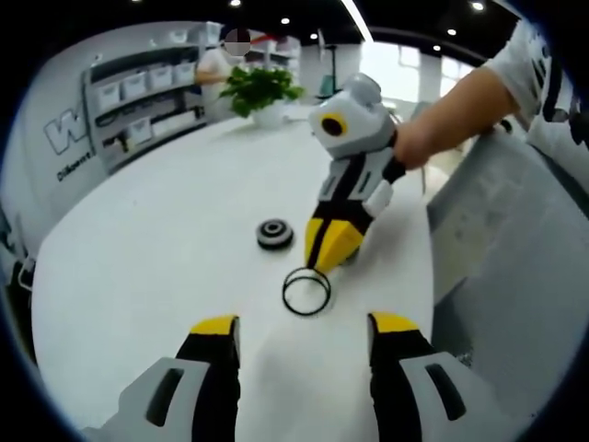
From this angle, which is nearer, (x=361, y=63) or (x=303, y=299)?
(x=303, y=299)

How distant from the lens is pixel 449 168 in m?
2.284

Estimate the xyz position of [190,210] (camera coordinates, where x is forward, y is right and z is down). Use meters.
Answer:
(0.302, -0.192, -0.029)

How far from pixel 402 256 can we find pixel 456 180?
172 mm

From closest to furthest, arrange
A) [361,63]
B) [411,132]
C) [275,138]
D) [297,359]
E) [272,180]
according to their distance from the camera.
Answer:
[297,359], [411,132], [272,180], [275,138], [361,63]

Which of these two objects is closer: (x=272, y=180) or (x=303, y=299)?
(x=303, y=299)

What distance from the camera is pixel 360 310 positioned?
0.537 feet

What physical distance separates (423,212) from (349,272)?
18.5 cm

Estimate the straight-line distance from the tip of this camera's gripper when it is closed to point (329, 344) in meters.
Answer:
0.052

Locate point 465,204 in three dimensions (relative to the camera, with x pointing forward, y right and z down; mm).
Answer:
(217, 249, -33)

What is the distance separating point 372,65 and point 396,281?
5.561 meters

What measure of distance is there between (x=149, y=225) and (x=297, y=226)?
266 mm

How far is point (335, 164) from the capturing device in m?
0.220

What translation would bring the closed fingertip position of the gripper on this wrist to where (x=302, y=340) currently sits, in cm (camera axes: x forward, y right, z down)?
(3.0, -0.2, 3.7)

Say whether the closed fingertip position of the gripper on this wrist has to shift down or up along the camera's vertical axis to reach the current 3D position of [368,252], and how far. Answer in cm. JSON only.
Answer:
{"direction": "up", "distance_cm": 2.8}

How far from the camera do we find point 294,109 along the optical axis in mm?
1338

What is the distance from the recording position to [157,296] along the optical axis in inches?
6.76

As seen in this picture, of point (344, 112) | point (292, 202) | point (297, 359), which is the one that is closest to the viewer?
point (297, 359)

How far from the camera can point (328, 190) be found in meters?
0.206

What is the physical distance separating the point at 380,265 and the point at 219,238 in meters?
0.204

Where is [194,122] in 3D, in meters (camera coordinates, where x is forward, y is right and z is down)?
(2.010, -1.369, -1.346)

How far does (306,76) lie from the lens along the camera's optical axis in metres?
3.967

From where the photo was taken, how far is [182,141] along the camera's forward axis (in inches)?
32.48

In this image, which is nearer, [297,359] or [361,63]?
[297,359]

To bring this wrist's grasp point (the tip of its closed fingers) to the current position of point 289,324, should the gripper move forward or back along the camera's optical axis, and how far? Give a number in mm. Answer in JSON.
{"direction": "forward", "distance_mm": 41}

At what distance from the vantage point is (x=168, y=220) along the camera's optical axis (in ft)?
0.926

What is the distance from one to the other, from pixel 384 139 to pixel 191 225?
0.282 metres
